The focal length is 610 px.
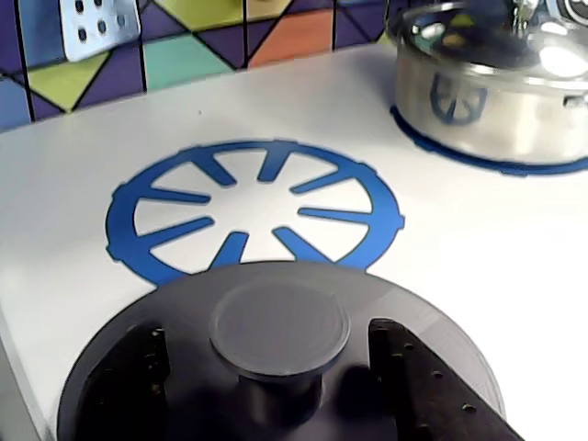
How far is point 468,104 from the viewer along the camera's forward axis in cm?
22.4

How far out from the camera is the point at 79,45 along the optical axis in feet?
0.857

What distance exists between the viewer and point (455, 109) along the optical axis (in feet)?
0.748

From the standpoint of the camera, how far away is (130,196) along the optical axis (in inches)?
8.16
